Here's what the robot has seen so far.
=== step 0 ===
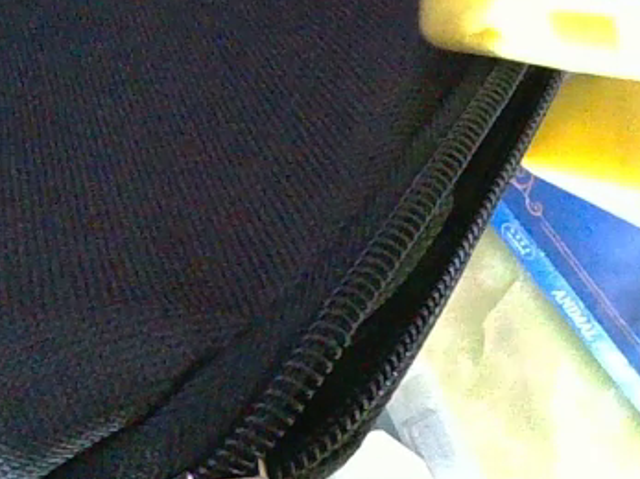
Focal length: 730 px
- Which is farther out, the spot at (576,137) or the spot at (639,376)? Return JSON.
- {"value": "spot at (639,376)"}
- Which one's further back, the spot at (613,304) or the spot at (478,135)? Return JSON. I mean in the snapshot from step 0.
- {"value": "spot at (613,304)"}
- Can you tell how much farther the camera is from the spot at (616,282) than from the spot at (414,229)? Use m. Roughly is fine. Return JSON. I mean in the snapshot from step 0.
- {"value_m": 0.12}
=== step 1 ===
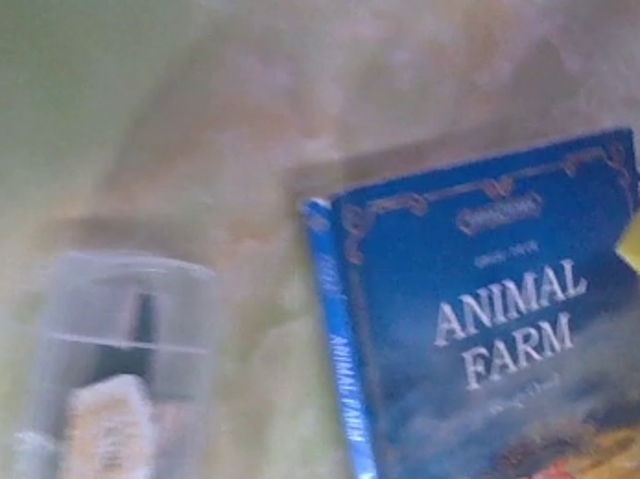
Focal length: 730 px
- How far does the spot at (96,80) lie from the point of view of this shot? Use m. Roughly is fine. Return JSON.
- {"value_m": 0.19}
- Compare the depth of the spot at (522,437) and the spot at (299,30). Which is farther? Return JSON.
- {"value": "spot at (522,437)"}
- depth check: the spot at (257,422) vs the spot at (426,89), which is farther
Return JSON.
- {"value": "spot at (426,89)"}
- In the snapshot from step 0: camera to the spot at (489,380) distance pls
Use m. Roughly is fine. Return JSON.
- {"value_m": 0.21}
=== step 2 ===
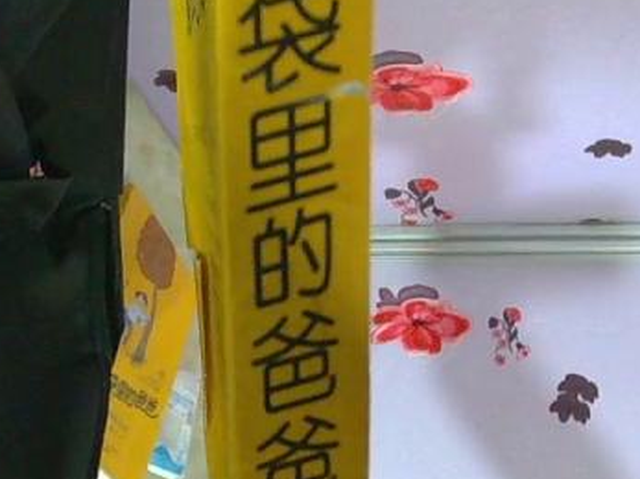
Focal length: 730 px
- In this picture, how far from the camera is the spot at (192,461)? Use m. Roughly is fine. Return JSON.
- {"value_m": 0.72}
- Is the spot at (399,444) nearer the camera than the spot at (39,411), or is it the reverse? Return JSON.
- {"value": "spot at (39,411)"}
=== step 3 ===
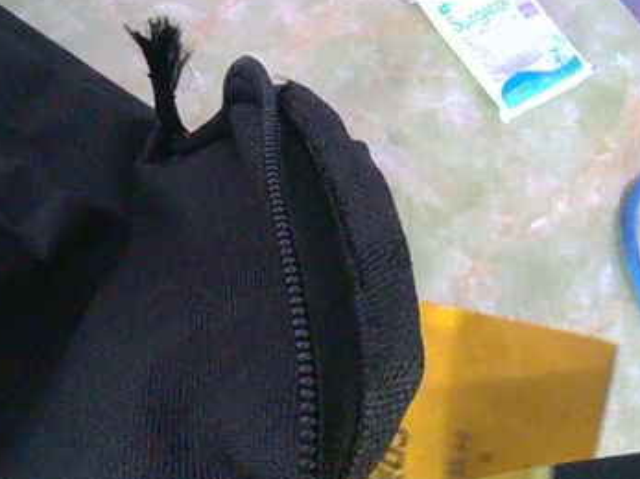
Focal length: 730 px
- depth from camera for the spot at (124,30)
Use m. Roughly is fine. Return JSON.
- {"value_m": 0.41}
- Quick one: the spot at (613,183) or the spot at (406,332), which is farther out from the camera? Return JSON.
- {"value": "spot at (613,183)"}
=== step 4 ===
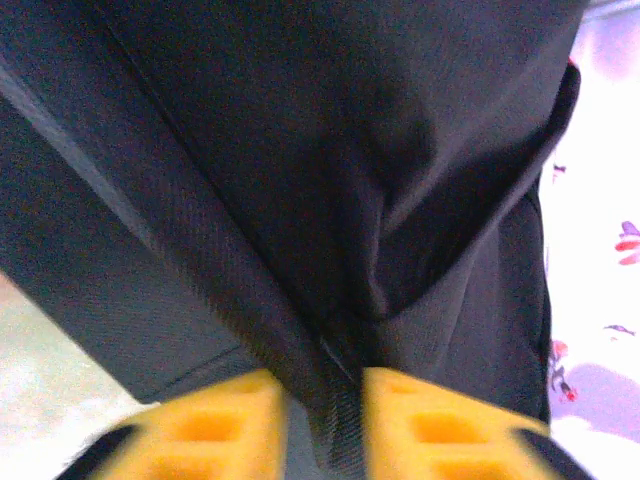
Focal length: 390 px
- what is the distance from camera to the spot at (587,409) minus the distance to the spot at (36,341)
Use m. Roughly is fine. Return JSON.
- {"value_m": 0.49}
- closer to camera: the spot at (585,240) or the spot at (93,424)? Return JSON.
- {"value": "spot at (93,424)"}
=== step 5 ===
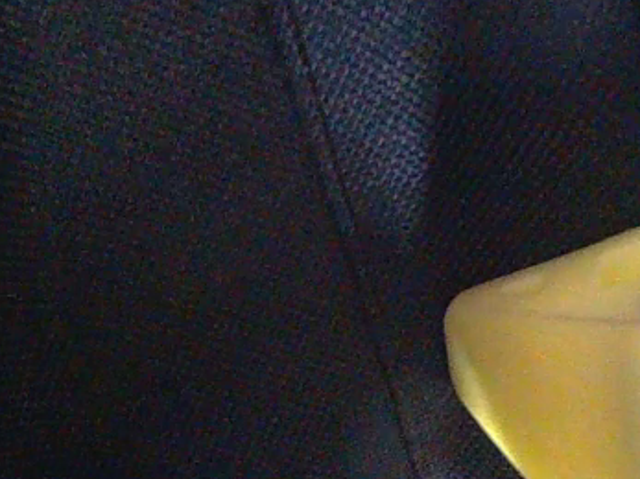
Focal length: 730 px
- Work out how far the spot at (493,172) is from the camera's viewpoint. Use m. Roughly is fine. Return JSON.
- {"value_m": 0.10}
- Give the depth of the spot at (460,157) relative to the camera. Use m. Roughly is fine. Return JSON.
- {"value_m": 0.09}
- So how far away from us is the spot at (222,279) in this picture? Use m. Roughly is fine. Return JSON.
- {"value_m": 0.09}
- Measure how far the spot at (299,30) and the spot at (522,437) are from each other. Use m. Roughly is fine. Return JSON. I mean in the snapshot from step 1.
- {"value_m": 0.16}
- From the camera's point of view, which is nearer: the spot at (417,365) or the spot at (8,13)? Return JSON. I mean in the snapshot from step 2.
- {"value": "spot at (8,13)"}
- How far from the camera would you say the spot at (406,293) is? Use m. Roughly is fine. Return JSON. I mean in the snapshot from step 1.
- {"value_m": 0.23}
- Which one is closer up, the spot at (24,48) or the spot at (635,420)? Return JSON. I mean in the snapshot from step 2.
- {"value": "spot at (24,48)"}
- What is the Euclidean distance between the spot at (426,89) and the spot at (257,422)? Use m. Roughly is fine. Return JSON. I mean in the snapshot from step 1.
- {"value_m": 0.13}
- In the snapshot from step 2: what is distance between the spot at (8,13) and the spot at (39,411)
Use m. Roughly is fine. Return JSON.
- {"value_m": 0.20}
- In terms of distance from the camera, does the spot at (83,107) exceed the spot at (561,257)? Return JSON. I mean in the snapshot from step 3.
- {"value": false}
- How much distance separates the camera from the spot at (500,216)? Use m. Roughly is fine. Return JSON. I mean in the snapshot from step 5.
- {"value_m": 0.10}
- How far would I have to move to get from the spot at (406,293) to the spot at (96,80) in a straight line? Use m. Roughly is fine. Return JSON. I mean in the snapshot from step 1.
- {"value_m": 0.11}
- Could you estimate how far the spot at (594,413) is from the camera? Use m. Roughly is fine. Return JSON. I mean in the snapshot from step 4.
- {"value_m": 0.62}
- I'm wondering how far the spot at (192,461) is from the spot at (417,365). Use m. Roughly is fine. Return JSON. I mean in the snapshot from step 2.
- {"value_m": 0.28}
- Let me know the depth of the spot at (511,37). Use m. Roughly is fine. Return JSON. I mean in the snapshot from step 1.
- {"value_m": 0.28}
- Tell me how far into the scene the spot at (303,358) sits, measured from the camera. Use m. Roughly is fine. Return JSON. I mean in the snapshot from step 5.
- {"value_m": 0.09}
